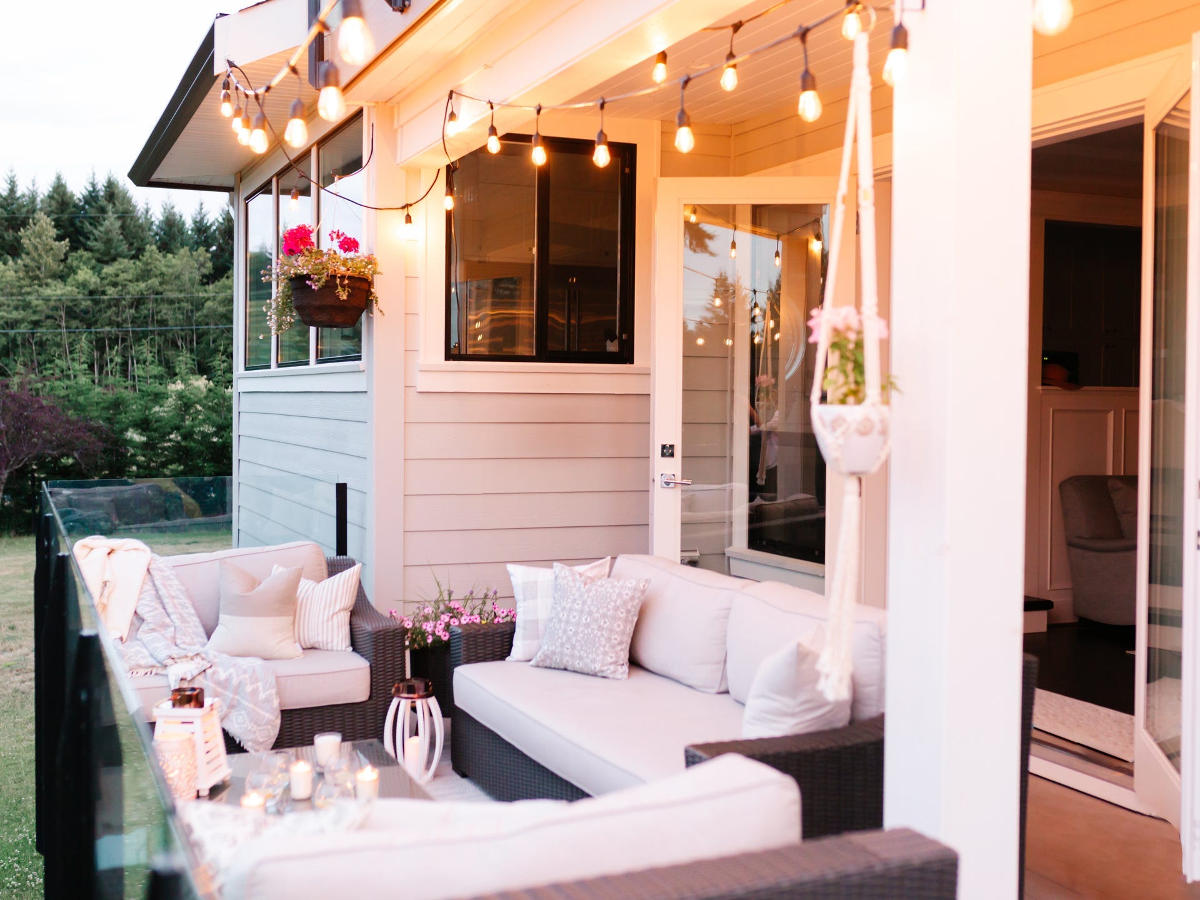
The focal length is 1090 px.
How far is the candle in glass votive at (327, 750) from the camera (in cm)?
306.6
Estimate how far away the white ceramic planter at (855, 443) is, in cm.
193.6
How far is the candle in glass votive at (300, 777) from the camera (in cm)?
281.4
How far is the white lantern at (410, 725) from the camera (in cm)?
394.1
